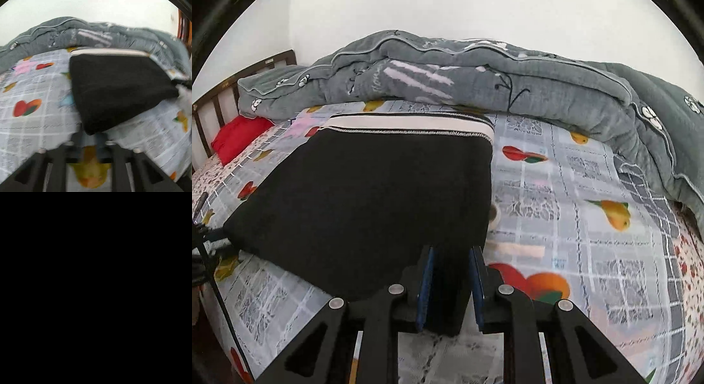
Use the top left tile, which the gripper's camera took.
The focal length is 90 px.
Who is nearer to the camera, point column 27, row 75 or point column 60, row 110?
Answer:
point column 60, row 110
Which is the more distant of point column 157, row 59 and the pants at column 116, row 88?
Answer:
point column 157, row 59
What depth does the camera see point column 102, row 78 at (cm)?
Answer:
17
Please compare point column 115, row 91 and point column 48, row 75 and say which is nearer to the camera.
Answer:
point column 115, row 91
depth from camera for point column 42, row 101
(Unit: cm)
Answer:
17
